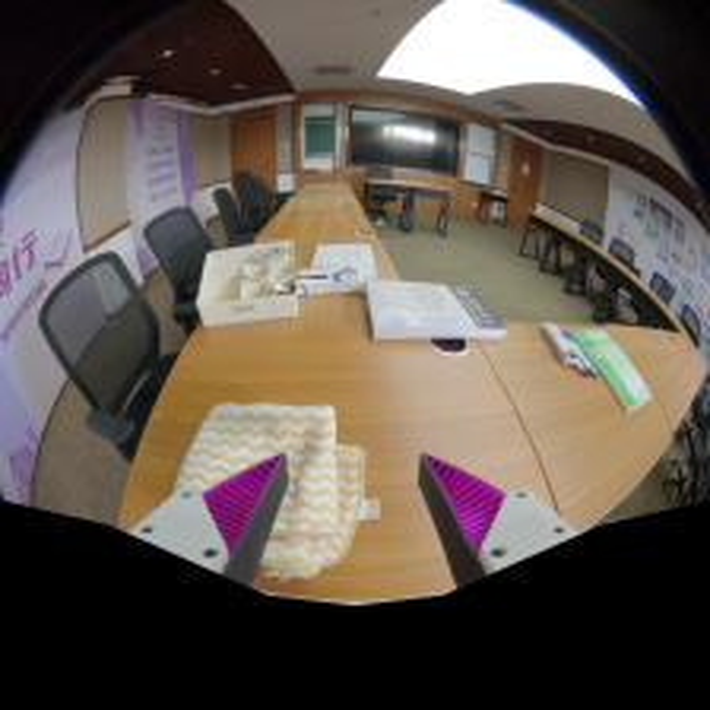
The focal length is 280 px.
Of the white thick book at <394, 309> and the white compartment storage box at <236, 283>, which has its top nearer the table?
the white thick book
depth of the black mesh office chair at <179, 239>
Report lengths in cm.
109.3 cm
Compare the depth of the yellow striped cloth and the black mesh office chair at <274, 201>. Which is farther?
the black mesh office chair
